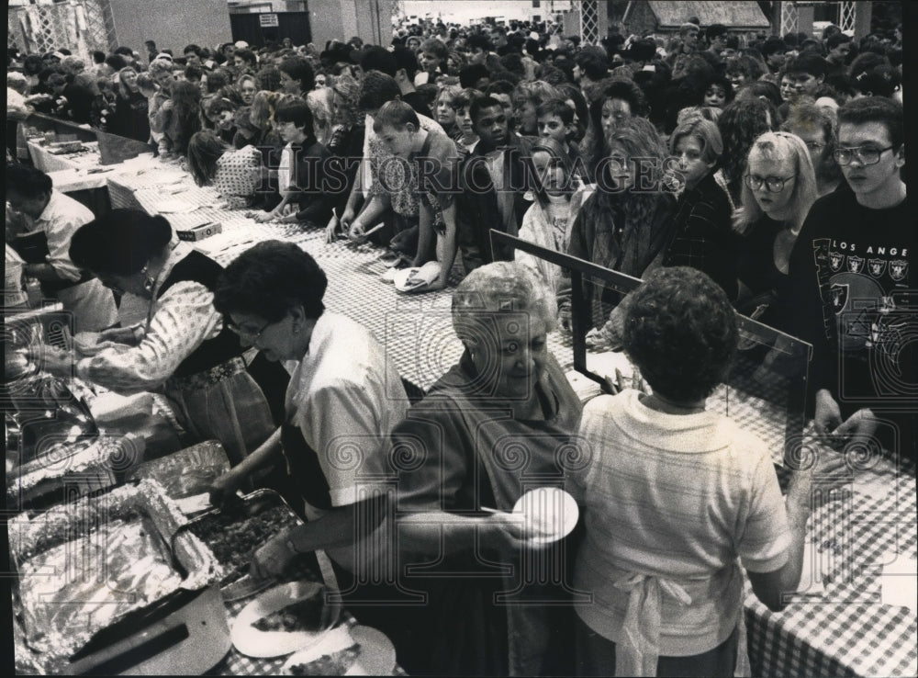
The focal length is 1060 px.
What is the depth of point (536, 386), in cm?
200.5
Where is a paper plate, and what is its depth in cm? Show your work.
Position in the image: (341, 640)
Endpoints: (286, 661), (395, 649)
Apparent span = √((395 - 286)² + (661 - 649)²) = 110 px
Real span ≈ 20.8 cm
Distance = focal length · real span / apparent span = 1060 · 20.8 / 110 = 200.4 cm
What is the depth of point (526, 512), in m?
1.924
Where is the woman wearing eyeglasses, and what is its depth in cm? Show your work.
Position in the image: (316, 403)
Endpoints: (283, 243), (363, 618)
Apparent span = √((363 - 283)² + (618 - 243)²) = 383 px
Real span ≈ 79.0 cm
Distance = focal length · real span / apparent span = 1060 · 79.0 / 383 = 218.6 cm
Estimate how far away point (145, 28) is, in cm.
239.8
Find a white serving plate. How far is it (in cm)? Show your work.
Position in the image: (278, 638)
Endpoints: (232, 643), (340, 604)
Apparent span = √((340 - 232)² + (643 - 604)²) = 115 px
Real span ≈ 22.5 cm
Distance = focal length · real span / apparent span = 1060 · 22.5 / 115 = 207.4 cm
